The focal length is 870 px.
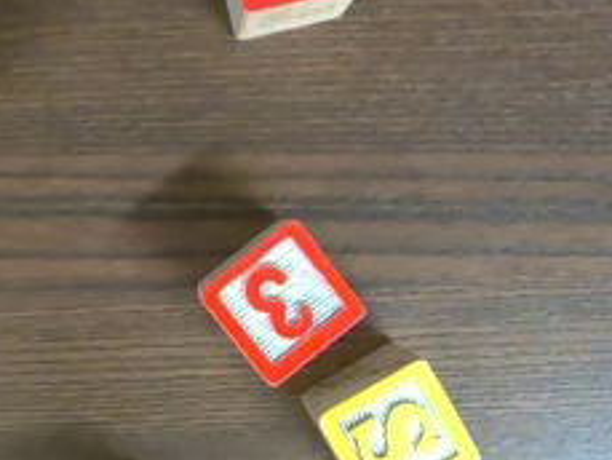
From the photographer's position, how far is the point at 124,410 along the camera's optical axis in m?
0.24

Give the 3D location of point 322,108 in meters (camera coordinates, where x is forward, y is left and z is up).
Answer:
(0.244, -0.003, 0.033)

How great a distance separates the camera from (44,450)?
0.764 ft

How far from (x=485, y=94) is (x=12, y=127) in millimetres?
130

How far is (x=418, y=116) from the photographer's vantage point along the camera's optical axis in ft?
0.81

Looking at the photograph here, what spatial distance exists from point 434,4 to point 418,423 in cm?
11.3

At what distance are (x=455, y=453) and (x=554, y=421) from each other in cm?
4.8

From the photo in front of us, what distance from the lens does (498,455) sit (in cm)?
25.3

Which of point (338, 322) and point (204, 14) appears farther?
point (204, 14)

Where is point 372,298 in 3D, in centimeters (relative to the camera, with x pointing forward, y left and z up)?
(24.7, -1.7, -1.9)

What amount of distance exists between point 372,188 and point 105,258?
76 mm

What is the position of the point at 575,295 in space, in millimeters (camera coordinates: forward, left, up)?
(256, -73, -19)

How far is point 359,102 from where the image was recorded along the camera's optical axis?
0.25 meters

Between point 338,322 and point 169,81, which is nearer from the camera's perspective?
point 338,322

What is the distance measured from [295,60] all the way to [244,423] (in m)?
0.10

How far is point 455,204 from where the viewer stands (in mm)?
250

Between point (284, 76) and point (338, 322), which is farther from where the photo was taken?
point (284, 76)

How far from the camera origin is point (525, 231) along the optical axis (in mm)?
253

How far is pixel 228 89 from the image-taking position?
0.788 ft

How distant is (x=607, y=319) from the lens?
25.7 cm

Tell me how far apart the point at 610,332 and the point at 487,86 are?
0.08 meters
